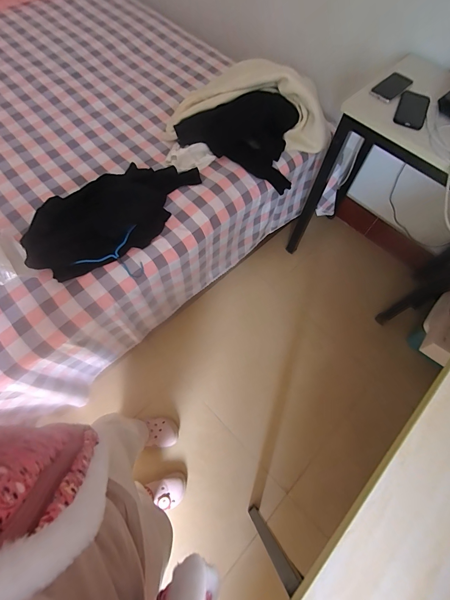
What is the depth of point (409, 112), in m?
0.812
